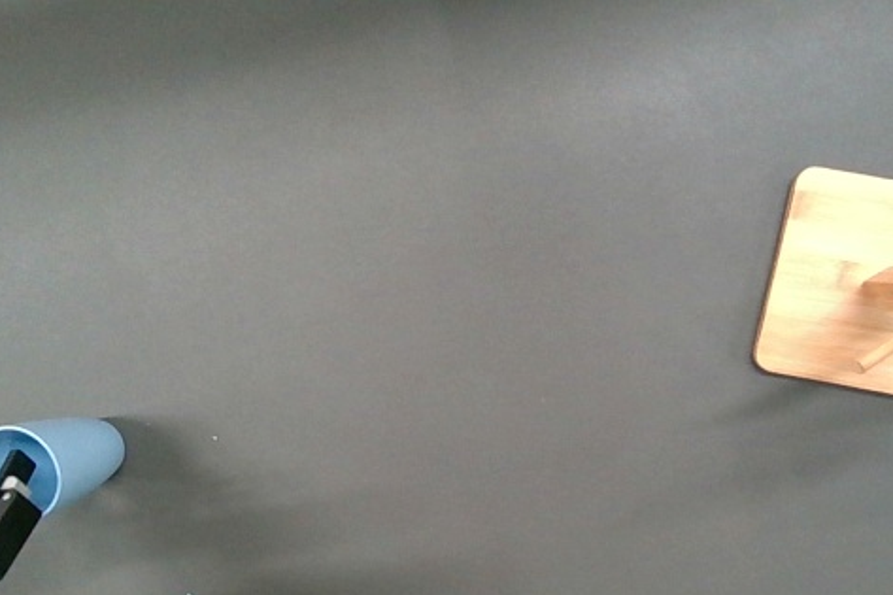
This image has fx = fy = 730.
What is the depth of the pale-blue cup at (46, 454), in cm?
57.9
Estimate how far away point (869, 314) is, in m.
0.569
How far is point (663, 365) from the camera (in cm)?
60.1
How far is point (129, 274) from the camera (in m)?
0.639
